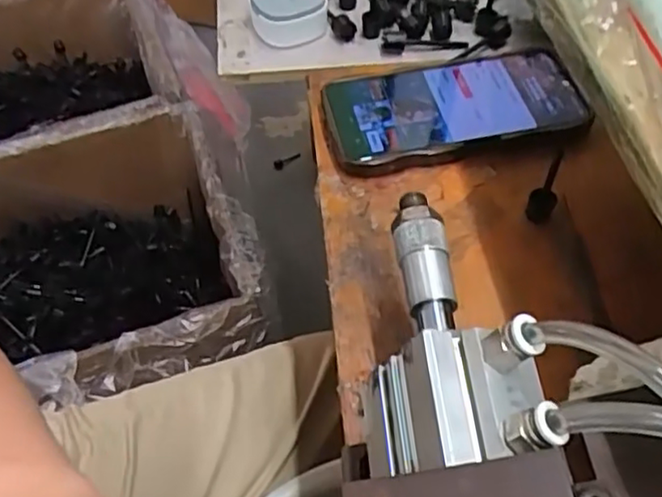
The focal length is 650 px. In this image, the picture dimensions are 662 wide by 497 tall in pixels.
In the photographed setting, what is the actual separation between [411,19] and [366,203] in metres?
0.169

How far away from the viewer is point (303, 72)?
0.468 meters

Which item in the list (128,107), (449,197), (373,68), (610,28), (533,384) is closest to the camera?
(533,384)

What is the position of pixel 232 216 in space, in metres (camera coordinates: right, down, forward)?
(-0.111, -0.036, 0.730)

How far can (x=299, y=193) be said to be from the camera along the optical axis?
142.0cm

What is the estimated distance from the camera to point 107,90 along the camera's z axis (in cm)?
103.6

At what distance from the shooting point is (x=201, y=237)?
99.2 centimetres

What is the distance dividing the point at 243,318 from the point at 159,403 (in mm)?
178

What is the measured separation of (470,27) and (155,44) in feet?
1.736

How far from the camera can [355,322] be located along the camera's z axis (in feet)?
1.141

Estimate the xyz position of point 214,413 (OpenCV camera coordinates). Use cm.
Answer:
(-8.6, 12.3, 48.3)

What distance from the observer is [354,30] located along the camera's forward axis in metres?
0.478

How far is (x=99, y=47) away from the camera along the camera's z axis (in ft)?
3.488

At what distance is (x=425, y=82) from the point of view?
417 millimetres

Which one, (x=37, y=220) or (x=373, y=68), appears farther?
(x=37, y=220)

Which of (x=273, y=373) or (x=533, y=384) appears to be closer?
(x=533, y=384)

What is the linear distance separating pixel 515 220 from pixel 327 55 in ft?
0.622

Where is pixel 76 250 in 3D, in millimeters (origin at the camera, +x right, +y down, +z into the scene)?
(-354, 3, 904)

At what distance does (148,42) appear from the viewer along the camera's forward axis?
0.896 metres

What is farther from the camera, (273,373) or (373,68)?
(273,373)

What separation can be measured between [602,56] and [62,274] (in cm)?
71.0

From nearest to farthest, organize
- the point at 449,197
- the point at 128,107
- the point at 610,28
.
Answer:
the point at 610,28 < the point at 449,197 < the point at 128,107

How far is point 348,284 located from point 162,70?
608mm
